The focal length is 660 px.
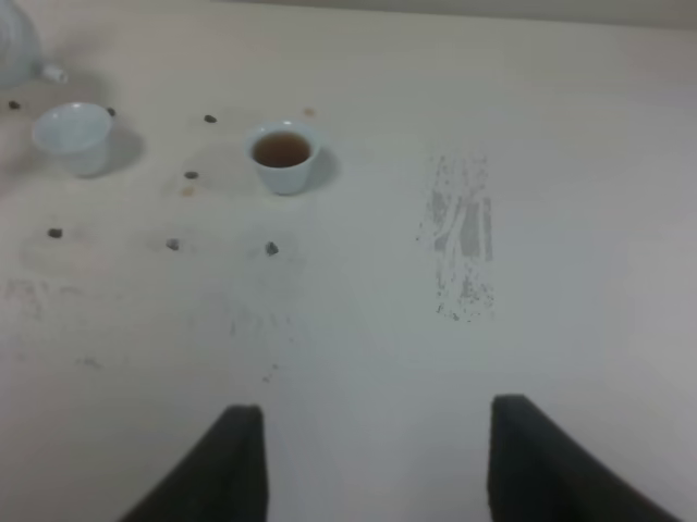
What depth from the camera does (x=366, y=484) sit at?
1.211ft

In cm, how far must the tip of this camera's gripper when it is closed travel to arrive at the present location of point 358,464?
27.0

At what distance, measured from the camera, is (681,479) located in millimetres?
377

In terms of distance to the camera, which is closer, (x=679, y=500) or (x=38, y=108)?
(x=679, y=500)

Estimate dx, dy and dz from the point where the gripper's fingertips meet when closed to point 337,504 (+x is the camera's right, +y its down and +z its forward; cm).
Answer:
(-1.0, 10.1, 24.1)

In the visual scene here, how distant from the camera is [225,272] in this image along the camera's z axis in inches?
18.34

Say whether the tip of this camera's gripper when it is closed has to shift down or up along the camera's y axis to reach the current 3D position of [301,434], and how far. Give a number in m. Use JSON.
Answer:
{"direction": "down", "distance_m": 0.071}

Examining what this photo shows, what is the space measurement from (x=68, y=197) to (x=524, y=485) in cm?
48.3

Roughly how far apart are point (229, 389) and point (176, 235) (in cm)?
13.8

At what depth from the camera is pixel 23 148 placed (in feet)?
1.78

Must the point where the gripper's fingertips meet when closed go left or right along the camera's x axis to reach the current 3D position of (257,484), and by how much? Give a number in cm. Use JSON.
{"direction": "left", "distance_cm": 1.8}

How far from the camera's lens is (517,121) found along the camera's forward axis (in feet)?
1.93

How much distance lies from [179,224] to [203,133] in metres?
0.11

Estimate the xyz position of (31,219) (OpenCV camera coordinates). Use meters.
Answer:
(-0.236, -0.032, 0.494)

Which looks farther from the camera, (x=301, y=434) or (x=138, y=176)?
(x=138, y=176)

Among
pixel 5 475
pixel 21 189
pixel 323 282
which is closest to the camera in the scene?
pixel 5 475

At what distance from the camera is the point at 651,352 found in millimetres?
433

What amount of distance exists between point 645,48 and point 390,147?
0.31m

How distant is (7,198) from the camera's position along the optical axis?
0.51 meters

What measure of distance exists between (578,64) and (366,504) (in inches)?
18.95

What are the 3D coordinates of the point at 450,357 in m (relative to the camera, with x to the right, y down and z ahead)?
(0.064, 0.061, 0.425)

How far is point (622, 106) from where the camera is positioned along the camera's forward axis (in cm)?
60.8

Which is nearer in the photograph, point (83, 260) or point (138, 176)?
point (83, 260)

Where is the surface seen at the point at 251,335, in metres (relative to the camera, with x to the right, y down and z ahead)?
(-0.065, 0.048, 0.432)

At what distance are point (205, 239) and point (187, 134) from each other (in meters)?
0.12

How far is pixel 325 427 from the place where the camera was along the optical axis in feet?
1.28

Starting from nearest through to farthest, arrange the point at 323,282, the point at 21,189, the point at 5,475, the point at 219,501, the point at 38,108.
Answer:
1. the point at 219,501
2. the point at 5,475
3. the point at 323,282
4. the point at 21,189
5. the point at 38,108
